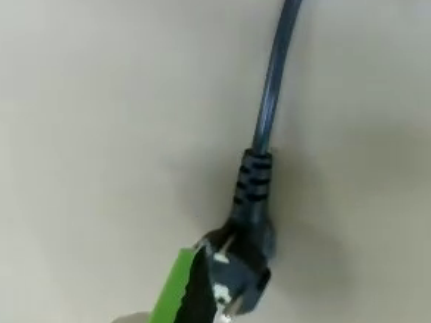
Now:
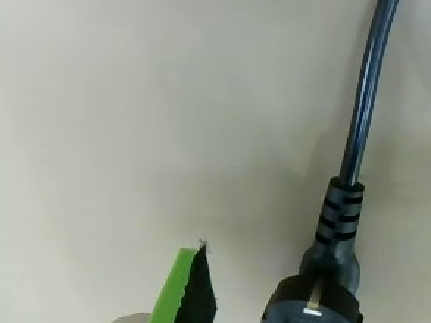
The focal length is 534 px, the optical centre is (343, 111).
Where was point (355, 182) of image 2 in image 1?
[265, 152]
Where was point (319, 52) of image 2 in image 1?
[239, 44]
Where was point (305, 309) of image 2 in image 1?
[216, 255]
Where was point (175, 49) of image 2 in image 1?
[127, 40]
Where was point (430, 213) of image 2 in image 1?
[335, 188]
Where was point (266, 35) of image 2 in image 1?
[198, 30]
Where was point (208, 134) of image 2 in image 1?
[150, 112]
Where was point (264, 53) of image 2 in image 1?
[195, 45]
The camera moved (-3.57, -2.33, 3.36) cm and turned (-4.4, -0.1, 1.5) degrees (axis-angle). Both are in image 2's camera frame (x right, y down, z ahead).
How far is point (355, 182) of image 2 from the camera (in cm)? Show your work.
Same point in image 1: (265, 152)
Lens distortion: small
Without the rotation = (265, 152) rotated by (4.4, 0.1, -1.5) degrees = (267, 113)
Disparity in x = 267 − 355 = -88 px
Pixels from centre = 267 − 343 = -76 px
Depth = (focal length × move right − pixels from centre × move ahead) ÷ disparity = (534 × (-3.57) − (-76) × 3.36) ÷ (-88) = (-1906.38 − (-255.36)) ÷ (-88) = -1651.02 ÷ (-88) = 18.8 cm
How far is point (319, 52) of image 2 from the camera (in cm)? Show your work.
Same point in image 1: (239, 44)
Lens distortion: small
Without the rotation = (239, 44) rotated by (4.4, 0.1, -1.5) degrees = (236, 5)
Disparity in x = 236 − 319 = -83 px
Pixels from centre = 236 − 343 = -107 px
Depth = (focal length × move right − pixels from centre × move ahead) ÷ disparity = (534 × (-3.57) − (-107) × 3.36) ÷ (-83) = (-1906.38 − (-359.52)) ÷ (-83) = -1546.86 ÷ (-83) = 18.6 cm
